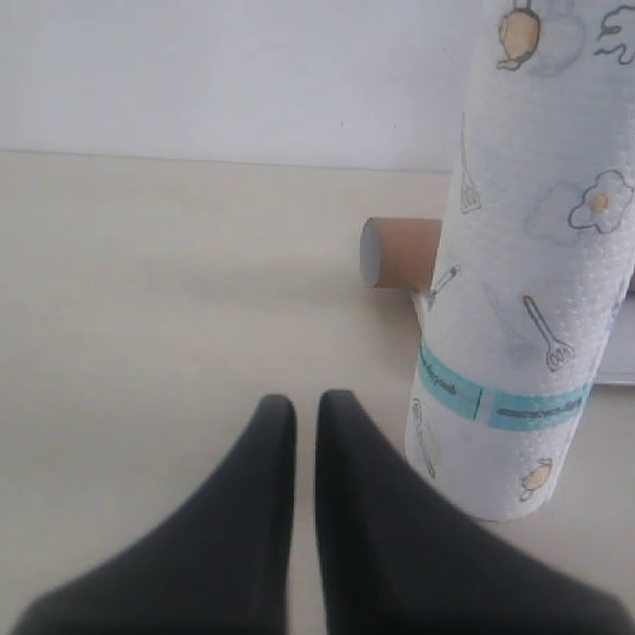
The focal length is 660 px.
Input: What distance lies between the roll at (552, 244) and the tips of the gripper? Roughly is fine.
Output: 16 cm
